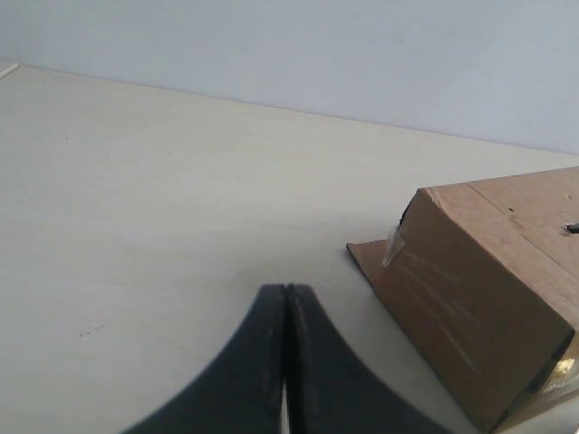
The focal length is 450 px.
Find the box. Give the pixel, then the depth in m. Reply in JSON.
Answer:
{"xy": [490, 301], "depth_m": 0.282}

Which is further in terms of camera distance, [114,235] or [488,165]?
[488,165]

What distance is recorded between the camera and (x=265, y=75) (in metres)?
0.64

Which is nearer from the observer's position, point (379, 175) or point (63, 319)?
point (63, 319)

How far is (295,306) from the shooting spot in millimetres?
102

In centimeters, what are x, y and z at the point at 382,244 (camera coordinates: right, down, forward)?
(8.9, 2.6, 43.6)

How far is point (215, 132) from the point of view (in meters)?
0.58

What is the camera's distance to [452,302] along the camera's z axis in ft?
1.02

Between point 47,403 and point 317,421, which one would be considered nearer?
point 317,421

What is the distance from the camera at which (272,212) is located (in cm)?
45.9

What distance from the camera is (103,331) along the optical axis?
0.32 m

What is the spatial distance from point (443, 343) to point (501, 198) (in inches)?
4.50

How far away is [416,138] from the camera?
26.15 inches

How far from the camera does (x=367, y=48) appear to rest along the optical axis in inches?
23.99

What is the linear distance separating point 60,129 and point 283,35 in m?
0.30

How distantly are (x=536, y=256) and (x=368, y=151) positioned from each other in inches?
13.38

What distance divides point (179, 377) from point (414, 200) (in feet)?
0.66

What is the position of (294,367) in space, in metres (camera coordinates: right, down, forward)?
(0.001, 0.030, 0.091)
